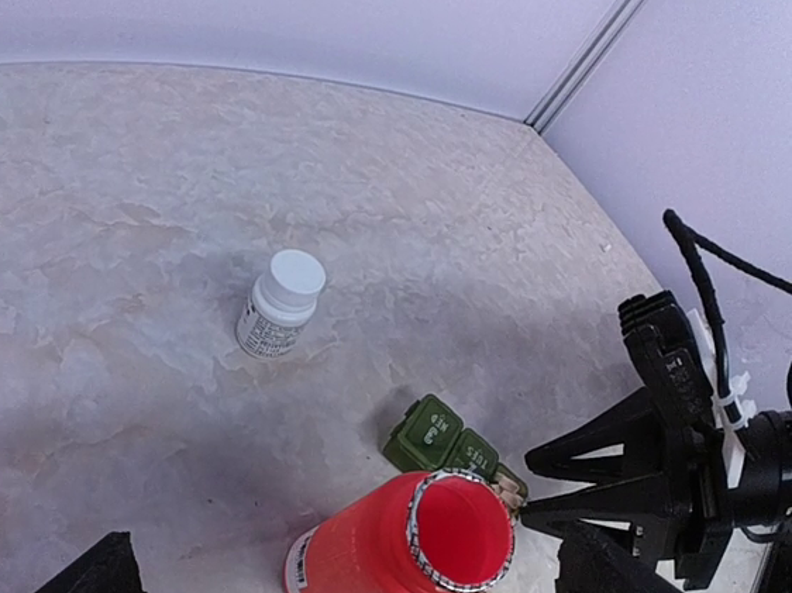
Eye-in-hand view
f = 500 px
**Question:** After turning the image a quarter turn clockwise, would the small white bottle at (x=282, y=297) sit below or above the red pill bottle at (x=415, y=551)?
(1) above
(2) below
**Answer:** 1

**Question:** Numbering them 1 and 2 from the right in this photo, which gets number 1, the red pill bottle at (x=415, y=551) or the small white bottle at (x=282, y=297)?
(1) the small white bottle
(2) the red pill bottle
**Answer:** 2

